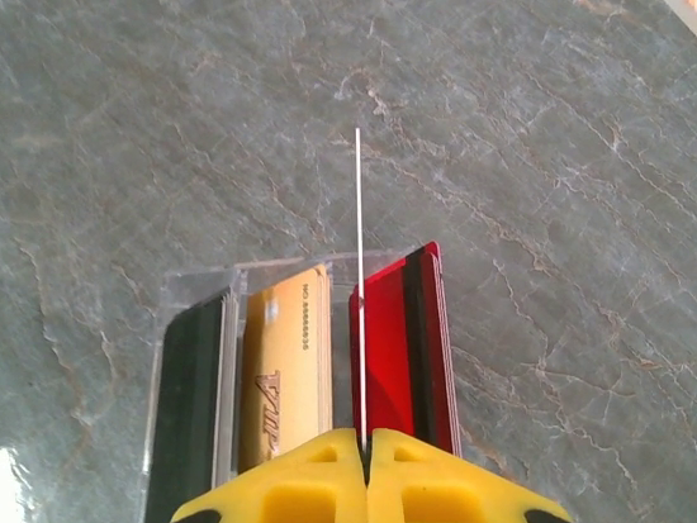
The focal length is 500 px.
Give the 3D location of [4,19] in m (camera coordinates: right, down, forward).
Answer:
(-0.210, -0.148, 0.312)

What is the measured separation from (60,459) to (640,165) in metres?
0.328

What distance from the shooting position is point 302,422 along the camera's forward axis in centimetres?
16.9

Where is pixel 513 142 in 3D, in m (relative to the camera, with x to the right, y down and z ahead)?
(0.095, -0.068, 0.280)

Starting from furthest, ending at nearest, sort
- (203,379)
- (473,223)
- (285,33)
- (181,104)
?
(285,33)
(181,104)
(473,223)
(203,379)

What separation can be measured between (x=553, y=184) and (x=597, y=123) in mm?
54

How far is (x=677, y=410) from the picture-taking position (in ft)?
0.729

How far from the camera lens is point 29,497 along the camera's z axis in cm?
20.9

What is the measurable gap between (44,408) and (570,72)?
1.105ft

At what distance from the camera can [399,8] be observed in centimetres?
32.0

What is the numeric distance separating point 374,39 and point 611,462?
0.877 feet

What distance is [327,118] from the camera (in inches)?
11.23

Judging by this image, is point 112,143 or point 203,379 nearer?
point 203,379

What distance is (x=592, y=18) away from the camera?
0.320 metres

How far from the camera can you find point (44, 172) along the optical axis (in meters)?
0.270

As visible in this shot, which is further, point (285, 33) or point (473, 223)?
point (285, 33)

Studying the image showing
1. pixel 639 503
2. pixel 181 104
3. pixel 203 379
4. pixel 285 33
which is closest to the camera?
pixel 203 379

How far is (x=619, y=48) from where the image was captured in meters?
0.309

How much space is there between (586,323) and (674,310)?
0.048 metres

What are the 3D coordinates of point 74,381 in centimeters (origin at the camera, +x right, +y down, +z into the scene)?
(-12.4, 5.5, 22.7)

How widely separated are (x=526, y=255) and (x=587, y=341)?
0.052 m

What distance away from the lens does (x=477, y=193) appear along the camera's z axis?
0.875 feet

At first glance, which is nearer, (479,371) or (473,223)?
(479,371)
